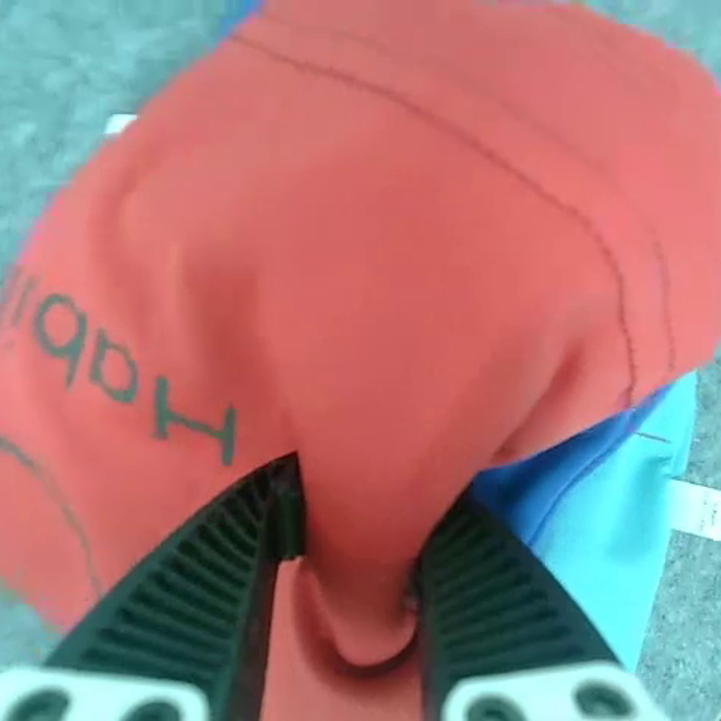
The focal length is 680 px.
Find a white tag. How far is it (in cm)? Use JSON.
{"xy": [699, 506], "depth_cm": 19.1}
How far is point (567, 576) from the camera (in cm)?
18.4
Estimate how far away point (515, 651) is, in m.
0.084
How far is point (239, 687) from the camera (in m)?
0.082
